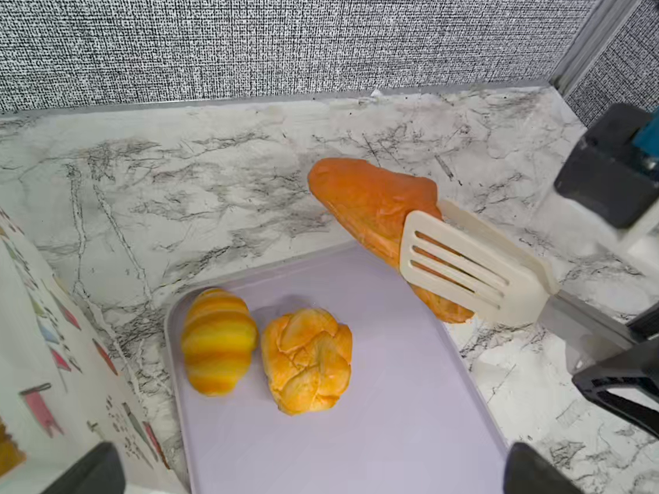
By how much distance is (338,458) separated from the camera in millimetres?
339

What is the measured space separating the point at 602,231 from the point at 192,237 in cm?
37.4

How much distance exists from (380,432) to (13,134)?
525 mm

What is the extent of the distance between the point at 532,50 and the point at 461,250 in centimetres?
61.0

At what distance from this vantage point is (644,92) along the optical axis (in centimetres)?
63.7

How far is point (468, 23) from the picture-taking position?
0.611 meters

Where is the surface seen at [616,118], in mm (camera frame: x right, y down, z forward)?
(105, -44, 149)

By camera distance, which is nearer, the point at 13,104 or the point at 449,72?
the point at 13,104

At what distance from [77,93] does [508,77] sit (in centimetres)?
69.9

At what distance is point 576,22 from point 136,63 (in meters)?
0.698

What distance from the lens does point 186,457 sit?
1.025ft

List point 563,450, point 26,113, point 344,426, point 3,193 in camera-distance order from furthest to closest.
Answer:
1. point 26,113
2. point 3,193
3. point 563,450
4. point 344,426

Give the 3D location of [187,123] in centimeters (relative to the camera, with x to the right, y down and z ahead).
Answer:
(-19.1, -15.5, 51.1)

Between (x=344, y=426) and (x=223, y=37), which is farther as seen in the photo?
(x=223, y=37)

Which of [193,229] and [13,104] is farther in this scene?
[13,104]

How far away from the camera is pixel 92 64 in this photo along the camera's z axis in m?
0.486

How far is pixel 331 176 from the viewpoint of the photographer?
27.4cm

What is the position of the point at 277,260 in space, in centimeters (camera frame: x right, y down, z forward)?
(-5.8, 1.4, 43.2)

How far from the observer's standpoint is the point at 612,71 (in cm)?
67.5

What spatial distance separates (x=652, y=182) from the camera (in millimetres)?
136

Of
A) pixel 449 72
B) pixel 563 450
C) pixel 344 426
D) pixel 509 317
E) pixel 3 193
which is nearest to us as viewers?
pixel 509 317

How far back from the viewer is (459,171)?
1.818ft

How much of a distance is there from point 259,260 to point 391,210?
20.8 centimetres
